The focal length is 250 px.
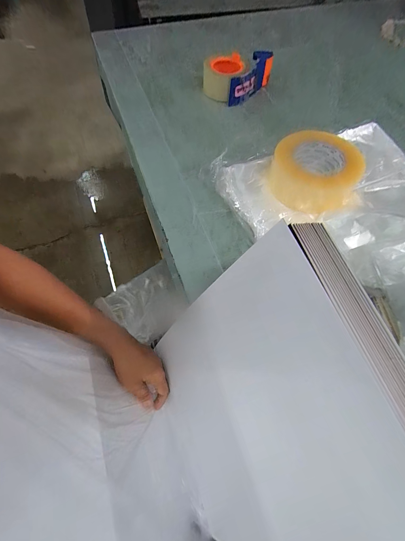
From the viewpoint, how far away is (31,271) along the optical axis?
1.032ft

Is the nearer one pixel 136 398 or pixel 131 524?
pixel 131 524

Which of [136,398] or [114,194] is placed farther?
[114,194]

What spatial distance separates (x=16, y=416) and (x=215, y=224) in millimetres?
336

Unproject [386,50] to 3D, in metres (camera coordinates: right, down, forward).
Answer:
(0.567, -0.676, 0.783)

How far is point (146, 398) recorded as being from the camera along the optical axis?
0.384 metres

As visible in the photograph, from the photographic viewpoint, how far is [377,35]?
82.0 cm

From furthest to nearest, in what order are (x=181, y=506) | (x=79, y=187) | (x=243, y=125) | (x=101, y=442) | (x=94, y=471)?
(x=79, y=187) → (x=243, y=125) → (x=181, y=506) → (x=101, y=442) → (x=94, y=471)

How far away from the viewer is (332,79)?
65.5 centimetres

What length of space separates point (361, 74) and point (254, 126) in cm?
39.8

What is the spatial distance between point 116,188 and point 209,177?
1.264 metres

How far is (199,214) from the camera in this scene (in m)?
0.425

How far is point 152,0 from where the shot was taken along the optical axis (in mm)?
1215

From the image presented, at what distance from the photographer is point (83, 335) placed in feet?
1.089

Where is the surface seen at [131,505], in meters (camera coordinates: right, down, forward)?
(-0.078, 0.259, 0.281)

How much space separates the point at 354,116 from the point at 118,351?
0.713m

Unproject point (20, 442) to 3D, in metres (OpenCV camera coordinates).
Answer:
(-0.130, 0.123, 0.182)

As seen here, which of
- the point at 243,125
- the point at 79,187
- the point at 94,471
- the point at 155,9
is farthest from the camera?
the point at 79,187

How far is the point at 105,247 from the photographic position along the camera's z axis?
1.423 metres

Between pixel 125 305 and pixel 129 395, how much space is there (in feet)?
0.442

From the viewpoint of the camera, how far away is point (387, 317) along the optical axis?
343 millimetres

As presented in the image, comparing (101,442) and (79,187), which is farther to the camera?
(79,187)

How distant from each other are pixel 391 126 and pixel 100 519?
83.8 centimetres
